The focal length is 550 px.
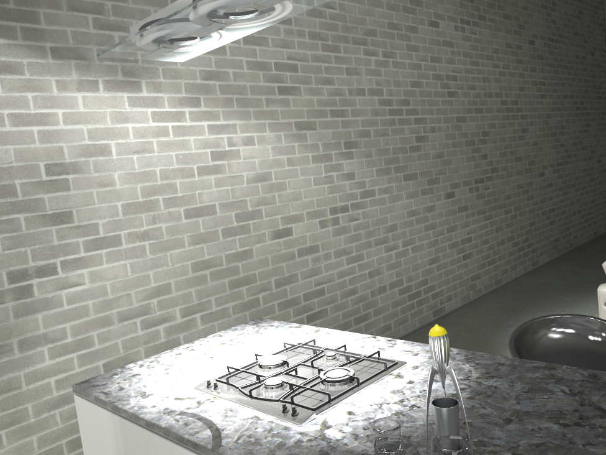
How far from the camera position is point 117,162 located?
3.19 meters

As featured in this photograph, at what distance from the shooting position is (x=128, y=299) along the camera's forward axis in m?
3.22

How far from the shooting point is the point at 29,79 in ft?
9.37

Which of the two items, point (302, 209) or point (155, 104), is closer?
point (155, 104)

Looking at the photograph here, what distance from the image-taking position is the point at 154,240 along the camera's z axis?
11.0 ft

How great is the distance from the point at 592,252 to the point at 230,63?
6367 millimetres

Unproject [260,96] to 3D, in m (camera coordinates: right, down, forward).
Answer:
(-0.31, -0.94, 3.96)

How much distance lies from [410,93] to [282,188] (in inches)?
76.8

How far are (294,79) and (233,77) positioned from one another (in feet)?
1.94

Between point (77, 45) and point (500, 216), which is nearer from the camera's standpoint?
point (77, 45)

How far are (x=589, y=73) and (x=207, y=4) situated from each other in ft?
30.4

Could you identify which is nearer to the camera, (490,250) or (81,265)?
(81,265)

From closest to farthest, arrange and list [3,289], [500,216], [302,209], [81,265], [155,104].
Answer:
[3,289], [81,265], [155,104], [302,209], [500,216]

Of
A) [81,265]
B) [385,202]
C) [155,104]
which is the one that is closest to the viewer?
[81,265]

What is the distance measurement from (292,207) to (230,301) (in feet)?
2.90

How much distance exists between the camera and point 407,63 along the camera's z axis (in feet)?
17.3

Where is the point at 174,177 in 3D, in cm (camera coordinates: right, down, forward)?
(-81, -31, 345)

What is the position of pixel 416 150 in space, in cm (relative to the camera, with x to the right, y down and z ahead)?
(111, -75, 536)

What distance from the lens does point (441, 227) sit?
5667mm

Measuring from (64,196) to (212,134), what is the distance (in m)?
1.08

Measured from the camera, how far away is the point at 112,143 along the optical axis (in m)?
3.17

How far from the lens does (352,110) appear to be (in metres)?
4.69

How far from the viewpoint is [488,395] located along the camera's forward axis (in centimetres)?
149
